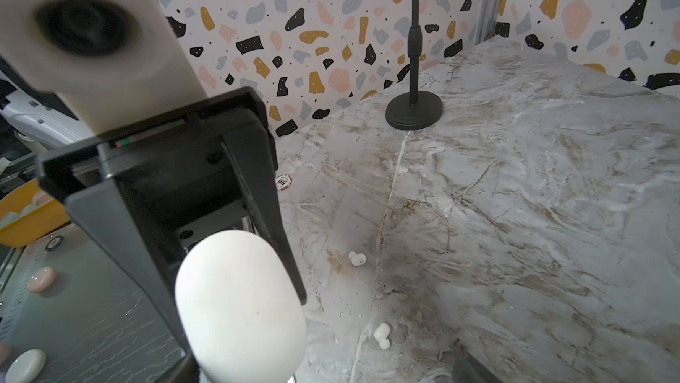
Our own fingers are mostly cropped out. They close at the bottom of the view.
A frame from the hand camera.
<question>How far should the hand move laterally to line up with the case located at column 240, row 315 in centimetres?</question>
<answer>2.9 centimetres to the left</answer>
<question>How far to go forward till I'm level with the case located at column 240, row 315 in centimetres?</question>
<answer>About 0.7 centimetres</answer>
